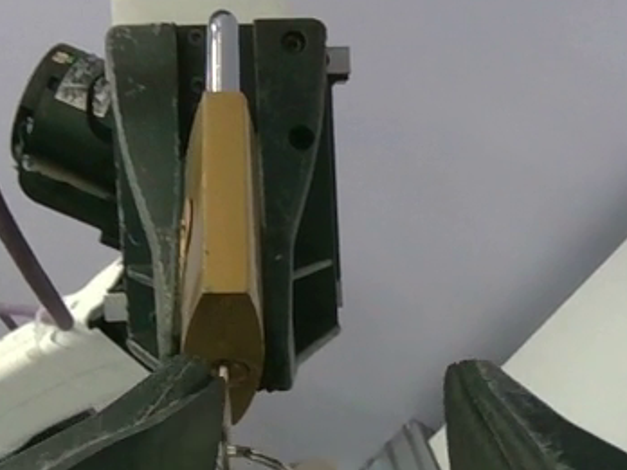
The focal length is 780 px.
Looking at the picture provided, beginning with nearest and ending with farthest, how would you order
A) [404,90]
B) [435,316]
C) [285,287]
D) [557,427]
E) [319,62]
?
[557,427], [285,287], [319,62], [404,90], [435,316]

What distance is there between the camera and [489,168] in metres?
0.79

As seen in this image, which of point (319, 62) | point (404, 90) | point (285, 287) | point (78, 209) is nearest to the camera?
point (285, 287)

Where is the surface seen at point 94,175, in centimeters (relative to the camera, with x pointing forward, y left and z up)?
(33.6, 9.2, 2.5)

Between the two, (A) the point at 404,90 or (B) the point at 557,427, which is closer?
(B) the point at 557,427

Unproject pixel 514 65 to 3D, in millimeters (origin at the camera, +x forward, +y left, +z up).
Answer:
(758, -195, 163)

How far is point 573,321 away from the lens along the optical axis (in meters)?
0.77

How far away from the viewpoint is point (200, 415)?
0.13 metres

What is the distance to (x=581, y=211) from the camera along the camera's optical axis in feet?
2.66

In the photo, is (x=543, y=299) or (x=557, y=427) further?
(x=543, y=299)

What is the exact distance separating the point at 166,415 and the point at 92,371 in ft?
1.11

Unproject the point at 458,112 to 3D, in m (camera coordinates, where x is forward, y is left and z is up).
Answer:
(0.767, -0.143, 0.119)

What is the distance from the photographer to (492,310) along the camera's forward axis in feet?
2.76

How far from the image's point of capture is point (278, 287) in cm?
20.9

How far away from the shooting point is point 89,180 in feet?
1.11

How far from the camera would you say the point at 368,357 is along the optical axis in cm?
84.5

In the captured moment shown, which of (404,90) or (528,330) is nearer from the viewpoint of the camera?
(404,90)

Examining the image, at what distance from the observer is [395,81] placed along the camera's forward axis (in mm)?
752

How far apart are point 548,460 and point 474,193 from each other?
72.4 cm

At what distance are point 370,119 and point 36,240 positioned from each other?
1.111ft

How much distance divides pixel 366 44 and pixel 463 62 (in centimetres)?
9.6

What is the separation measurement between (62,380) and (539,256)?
0.54 metres

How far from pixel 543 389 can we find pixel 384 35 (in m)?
0.37
